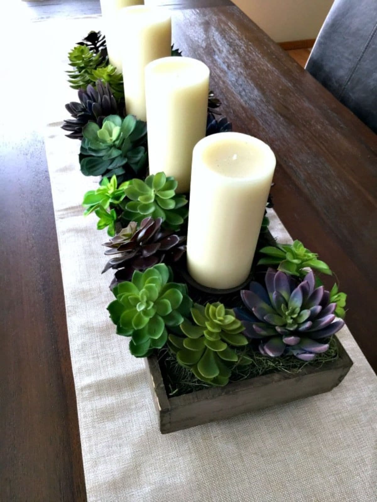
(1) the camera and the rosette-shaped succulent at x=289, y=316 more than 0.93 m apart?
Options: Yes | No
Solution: No
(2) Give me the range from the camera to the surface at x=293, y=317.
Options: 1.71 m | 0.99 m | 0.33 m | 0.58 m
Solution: 0.58 m
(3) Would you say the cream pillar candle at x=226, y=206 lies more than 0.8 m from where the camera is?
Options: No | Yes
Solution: No
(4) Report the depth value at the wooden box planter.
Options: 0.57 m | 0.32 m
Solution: 0.57 m
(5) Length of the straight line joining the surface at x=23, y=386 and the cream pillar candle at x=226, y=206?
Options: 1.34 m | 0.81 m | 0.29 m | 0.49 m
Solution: 0.29 m
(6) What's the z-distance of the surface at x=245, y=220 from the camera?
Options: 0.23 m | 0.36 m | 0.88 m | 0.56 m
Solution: 0.56 m
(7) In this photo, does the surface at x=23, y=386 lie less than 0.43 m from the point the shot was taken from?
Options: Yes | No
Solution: No
